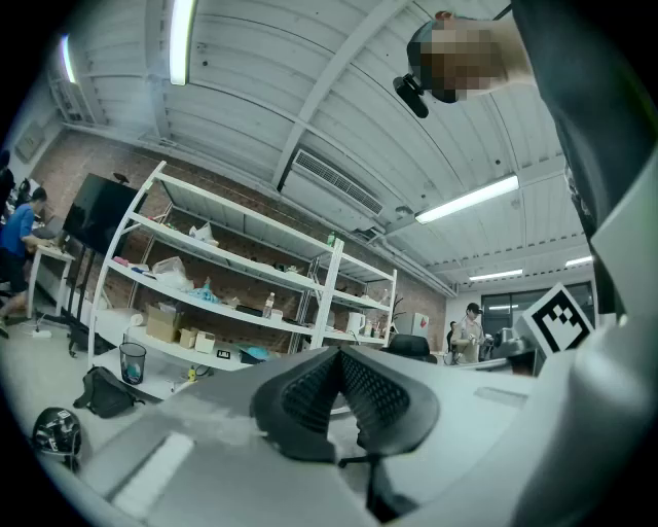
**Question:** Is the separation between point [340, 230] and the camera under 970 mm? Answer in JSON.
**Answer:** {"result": false}

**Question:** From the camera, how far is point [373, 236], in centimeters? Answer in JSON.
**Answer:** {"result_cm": 237.0}

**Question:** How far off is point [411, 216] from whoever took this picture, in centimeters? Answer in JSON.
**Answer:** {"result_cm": 206.1}

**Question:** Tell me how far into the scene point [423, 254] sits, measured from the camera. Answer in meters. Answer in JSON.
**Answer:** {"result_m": 2.981}

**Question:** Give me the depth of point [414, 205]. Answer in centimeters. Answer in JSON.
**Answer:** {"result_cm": 191.3}

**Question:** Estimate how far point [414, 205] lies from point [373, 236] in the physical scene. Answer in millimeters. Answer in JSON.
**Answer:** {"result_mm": 761}

